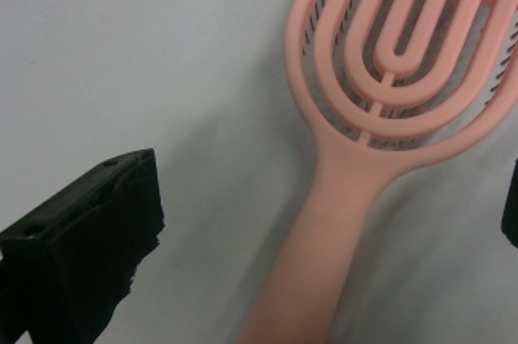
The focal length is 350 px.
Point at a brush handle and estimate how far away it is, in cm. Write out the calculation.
Pixel: (293, 311)
Edge pixels: (282, 247), (345, 276)
Span in pixels = √((345 - 282)² + (276 - 247)²) = 69 px
Actual span ≈ 2.2 cm
Distance from the camera = focal length × actual span / span in pixels = 350 × 2.2 / 69 = 11.2 cm
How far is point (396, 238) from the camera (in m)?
0.13
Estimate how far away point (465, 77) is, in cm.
10.2
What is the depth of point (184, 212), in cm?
14.6
